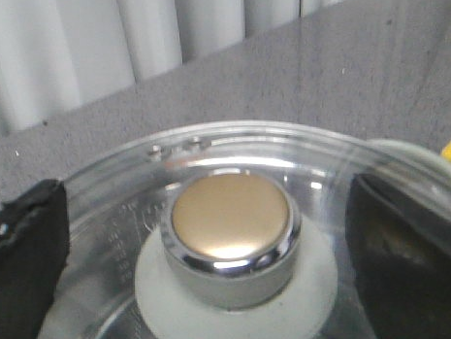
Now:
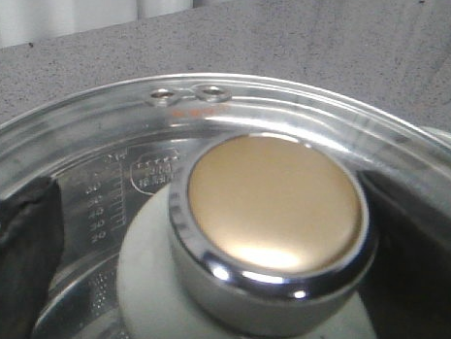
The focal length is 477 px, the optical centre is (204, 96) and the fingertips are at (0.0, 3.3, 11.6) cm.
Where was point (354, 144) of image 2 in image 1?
[310, 162]
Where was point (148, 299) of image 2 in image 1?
[159, 302]
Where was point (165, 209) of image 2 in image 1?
[159, 236]
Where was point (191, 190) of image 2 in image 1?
[174, 219]
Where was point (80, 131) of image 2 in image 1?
[97, 191]
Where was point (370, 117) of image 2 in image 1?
[316, 139]
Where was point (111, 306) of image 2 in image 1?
out of view
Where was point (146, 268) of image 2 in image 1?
[155, 280]
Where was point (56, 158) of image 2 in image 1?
[82, 217]
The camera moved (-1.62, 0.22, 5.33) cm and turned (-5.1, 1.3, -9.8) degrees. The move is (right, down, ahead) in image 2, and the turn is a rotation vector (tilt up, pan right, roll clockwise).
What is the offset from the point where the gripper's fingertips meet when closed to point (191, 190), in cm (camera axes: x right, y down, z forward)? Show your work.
Match in image 1: (174, 219)
Lens distortion: small
Without the rotation = (174, 219) rotated by (5.1, -1.3, 9.8) degrees = (147, 167)
Disparity in x = 147 − 191 = -44 px
Pixels from centre = 147 − 204 = -57 px
Depth = (focal length × move right − pixels from centre × move ahead) / disparity = (477 × (-1.62) − (-57) × 5.33) / (-44) = (-772.74 − (-303.81)) / (-44) = -468.93 / (-44) = 10.7 cm
Right of the camera = (x − centre x) × depth / focal length = (191 − 204) × 10.7 / 477 = -0.3 cm
Down from the camera = (y − centre y) × depth / focal length = (190 − 96) × 10.7 / 477 = 2.1 cm
From the fingertips = (right, down, depth) − fingertips = (-0.3, 2.1, 10.7) − (0.0, 3.3, 11.6) = (-0.3, -1.2, -0.9) cm
Between the fingers? maybe
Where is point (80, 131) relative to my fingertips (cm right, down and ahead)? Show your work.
Match in image 1: (97, 191)
Lens distortion: small
Without the rotation = (97, 191) rotated by (5.1, -1.3, 9.8) degrees = (76, 128)
Disparity in x = 76 − 80 = -4 px, too small to triangulate
Depth by eye ≈ 21.1 cm
Right of the camera = (x − centre x) × depth / focal length = (80 − 204) × 21.1 / 477 = -5.5 cm
Down from the camera = (y − centre y) × depth / focal length = (131 − 96) × 21.1 / 477 = 1.5 cm
From the fingertips = (right, down, depth) − fingertips = (-5.5, 1.5, 21.1) − (0.0, 3.3, 11.6) = (-5.5, -1.8, 9.5) cm
Between the fingers? no
